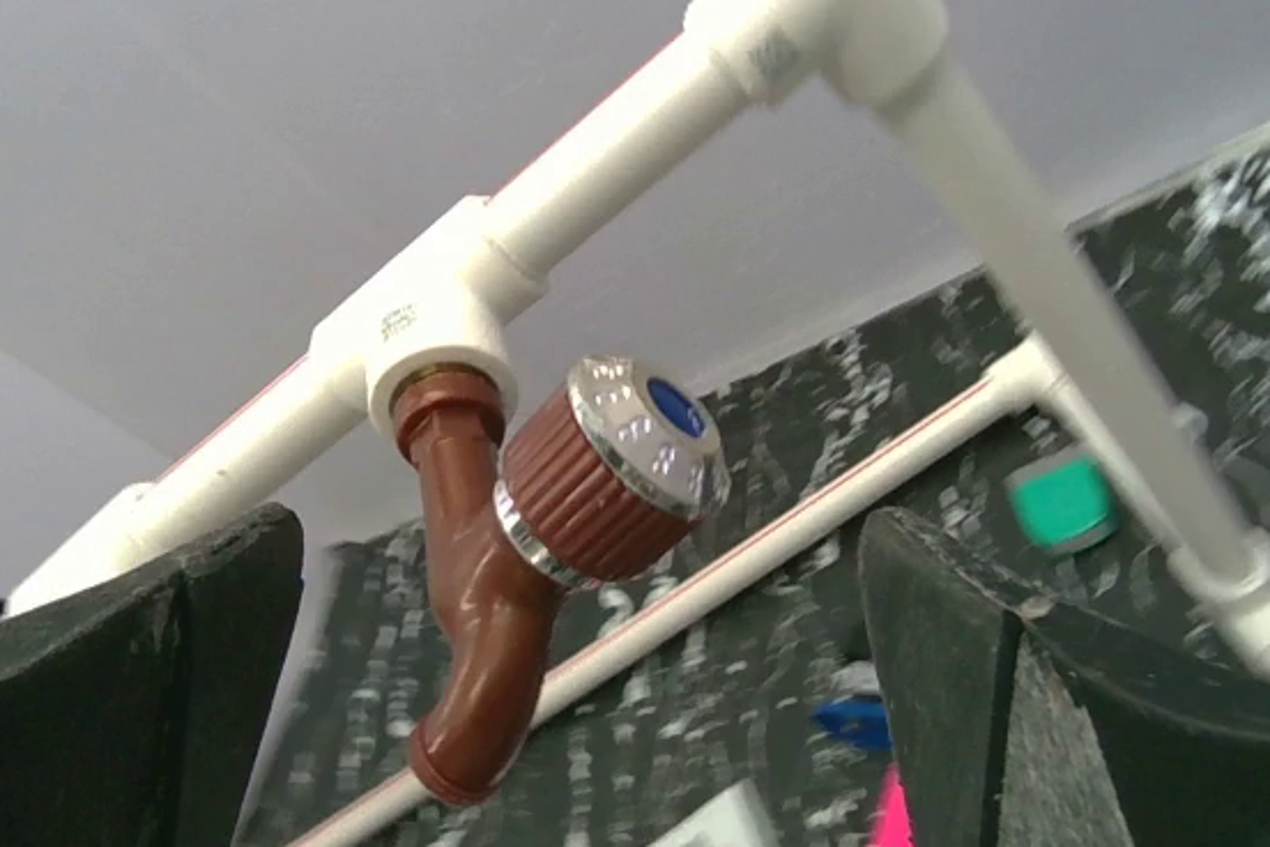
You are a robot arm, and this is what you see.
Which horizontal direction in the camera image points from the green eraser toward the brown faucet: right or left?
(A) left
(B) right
(A) left
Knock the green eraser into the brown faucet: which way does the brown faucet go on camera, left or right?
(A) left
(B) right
(A) left
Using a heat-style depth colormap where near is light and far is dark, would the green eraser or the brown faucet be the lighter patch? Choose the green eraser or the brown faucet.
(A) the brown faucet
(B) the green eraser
(A) the brown faucet
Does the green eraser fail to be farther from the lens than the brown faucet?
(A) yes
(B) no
(B) no
